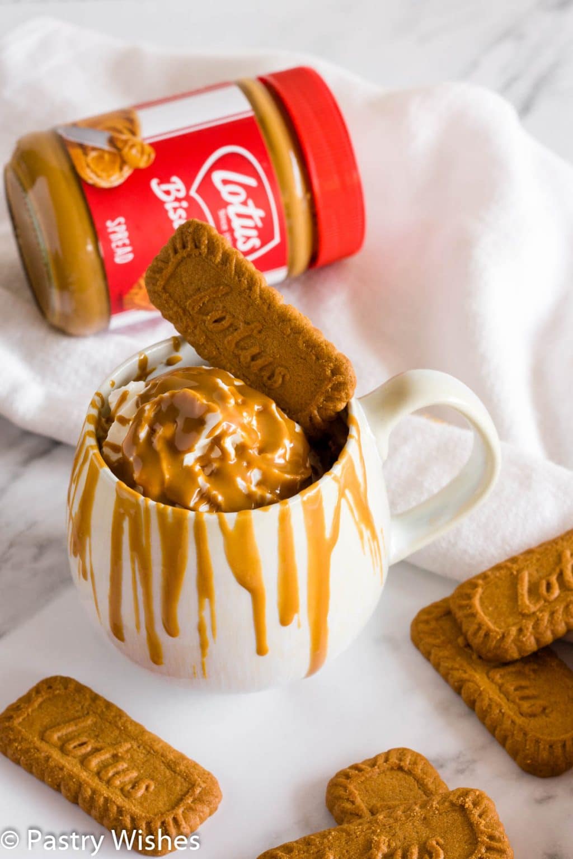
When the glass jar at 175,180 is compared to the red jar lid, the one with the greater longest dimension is the glass jar.
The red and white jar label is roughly 0.07 metres across.
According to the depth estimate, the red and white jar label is 0.53 metres from the camera.
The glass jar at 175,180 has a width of 0.07 metres.
